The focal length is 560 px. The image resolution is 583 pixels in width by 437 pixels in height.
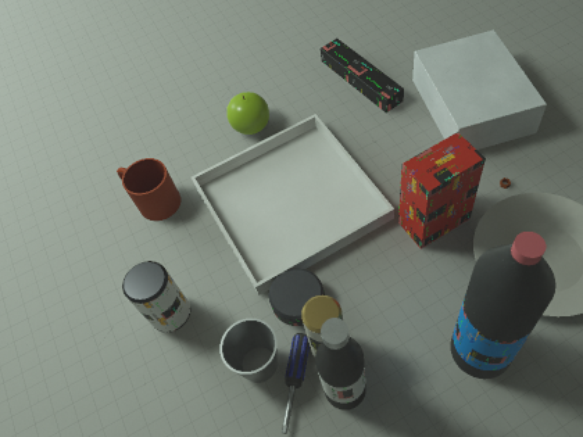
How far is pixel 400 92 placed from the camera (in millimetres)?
1045

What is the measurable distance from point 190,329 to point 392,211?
0.375m

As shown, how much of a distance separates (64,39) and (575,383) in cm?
125.1

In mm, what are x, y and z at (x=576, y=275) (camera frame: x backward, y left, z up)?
(-836, -438, -87)

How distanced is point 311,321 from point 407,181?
253 millimetres

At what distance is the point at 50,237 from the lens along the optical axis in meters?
1.010

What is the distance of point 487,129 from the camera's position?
0.947m

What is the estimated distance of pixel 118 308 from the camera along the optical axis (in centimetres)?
91.6

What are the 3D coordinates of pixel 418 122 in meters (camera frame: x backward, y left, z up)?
(-1.041, -0.241, 0.181)

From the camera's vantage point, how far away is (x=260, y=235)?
951 mm

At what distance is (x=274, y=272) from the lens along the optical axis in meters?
0.909

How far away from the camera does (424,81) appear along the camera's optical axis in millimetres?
1032

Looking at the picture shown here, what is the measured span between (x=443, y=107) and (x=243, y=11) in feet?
1.854

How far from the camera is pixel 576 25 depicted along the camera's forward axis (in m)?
1.124
